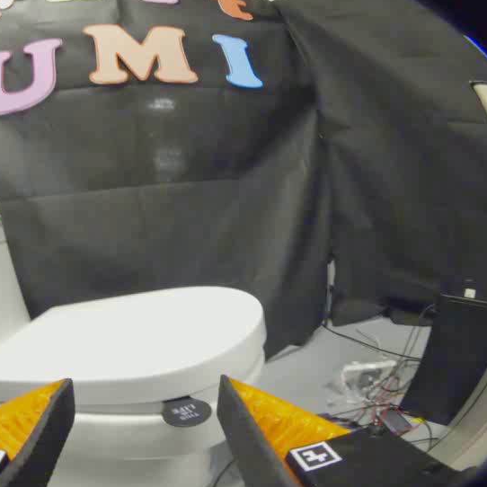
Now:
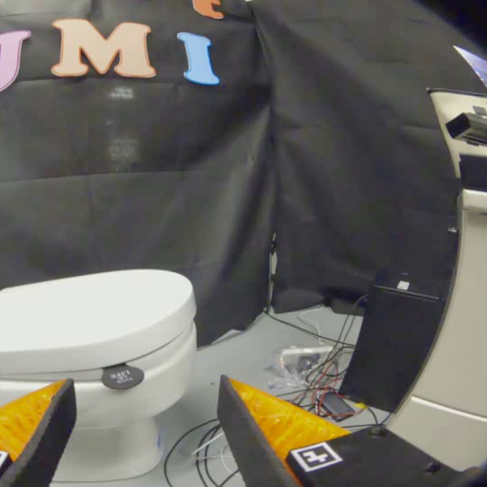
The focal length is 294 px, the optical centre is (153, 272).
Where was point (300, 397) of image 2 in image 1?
[359, 415]
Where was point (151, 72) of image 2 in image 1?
[193, 76]
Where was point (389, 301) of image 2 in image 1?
[453, 310]
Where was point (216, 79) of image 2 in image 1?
[259, 82]
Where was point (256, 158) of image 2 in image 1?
[308, 163]
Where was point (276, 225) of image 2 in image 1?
[333, 233]
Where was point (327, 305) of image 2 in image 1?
[386, 315]
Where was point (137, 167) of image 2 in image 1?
[187, 177]
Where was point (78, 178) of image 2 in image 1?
[128, 189]
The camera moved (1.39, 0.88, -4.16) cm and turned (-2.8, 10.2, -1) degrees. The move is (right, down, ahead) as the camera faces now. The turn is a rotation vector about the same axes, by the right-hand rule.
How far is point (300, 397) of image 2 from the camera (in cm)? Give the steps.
In image 1: (359, 415)
Lens distortion: too large to triangulate
Estimated depth ≈ 61.2 cm
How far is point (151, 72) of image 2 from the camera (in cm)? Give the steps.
In image 1: (193, 76)
Lens distortion: too large to triangulate
Estimated depth ≈ 74.4 cm
